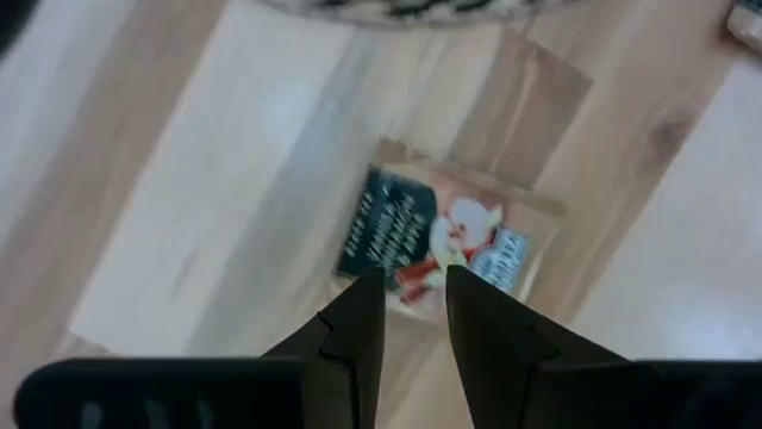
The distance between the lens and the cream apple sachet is 14.8 cm.
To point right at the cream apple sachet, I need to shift 1.2 cm to the right and 0.5 cm up.
